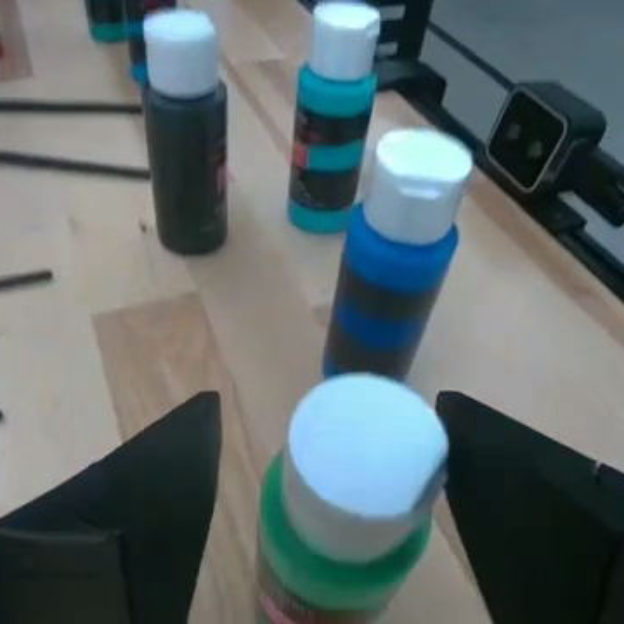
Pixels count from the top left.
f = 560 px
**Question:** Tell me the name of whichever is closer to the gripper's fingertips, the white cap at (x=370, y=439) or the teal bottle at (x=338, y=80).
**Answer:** The white cap

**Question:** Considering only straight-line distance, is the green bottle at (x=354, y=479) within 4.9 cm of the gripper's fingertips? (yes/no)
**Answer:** Yes

